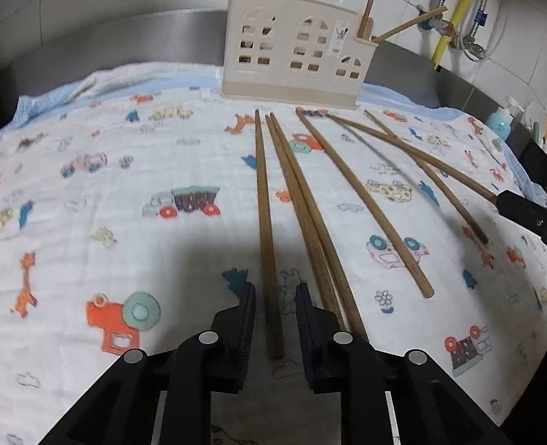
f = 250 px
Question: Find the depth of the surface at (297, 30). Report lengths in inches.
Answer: Around 8.7 in.

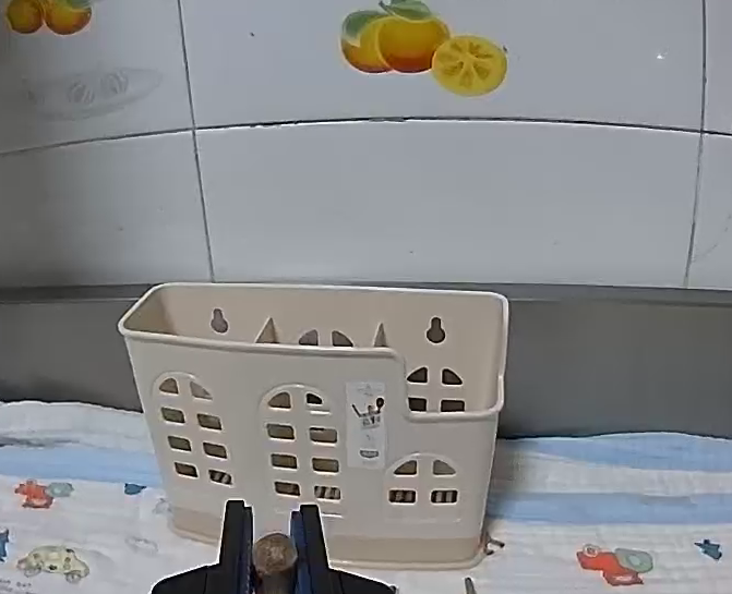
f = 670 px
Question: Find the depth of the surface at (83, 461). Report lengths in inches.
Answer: Around 17.4 in.

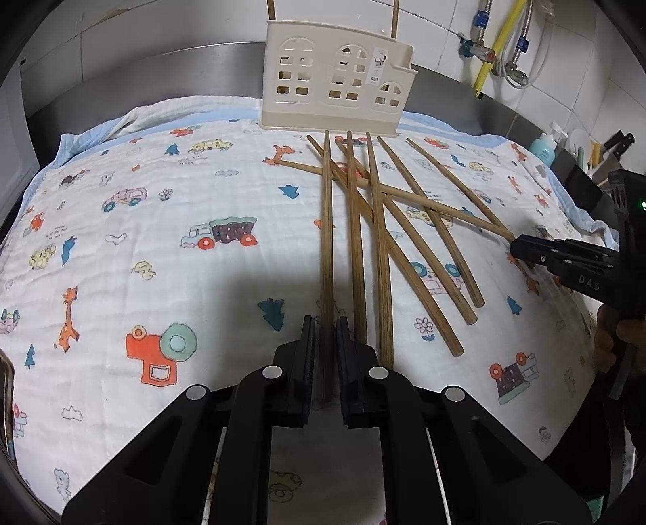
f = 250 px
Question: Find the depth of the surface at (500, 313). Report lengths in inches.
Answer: Around 6.0 in.

